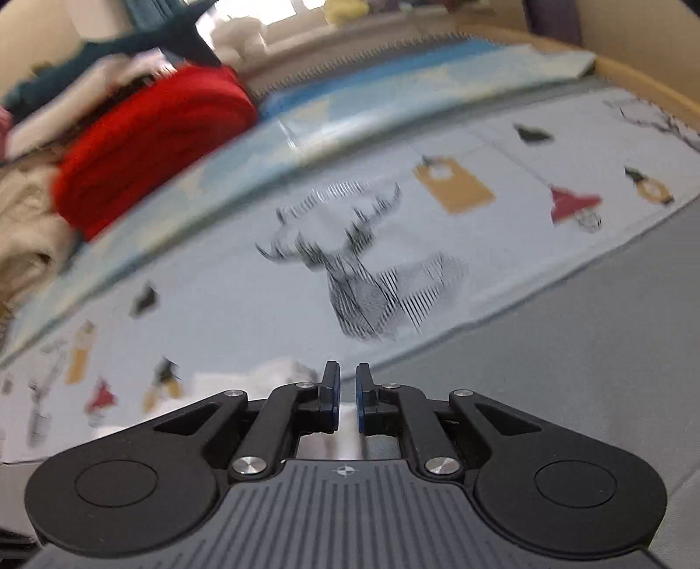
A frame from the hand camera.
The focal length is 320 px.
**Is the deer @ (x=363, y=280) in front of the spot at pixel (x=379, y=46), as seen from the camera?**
yes

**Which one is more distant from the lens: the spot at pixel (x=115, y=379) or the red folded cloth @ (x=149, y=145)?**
the red folded cloth @ (x=149, y=145)

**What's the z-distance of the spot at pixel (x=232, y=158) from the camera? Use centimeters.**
61.5 centimeters

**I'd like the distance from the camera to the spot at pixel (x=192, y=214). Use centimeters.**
51.1 centimeters

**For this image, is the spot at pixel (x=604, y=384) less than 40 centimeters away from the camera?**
yes

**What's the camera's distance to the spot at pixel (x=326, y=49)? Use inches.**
36.4 inches

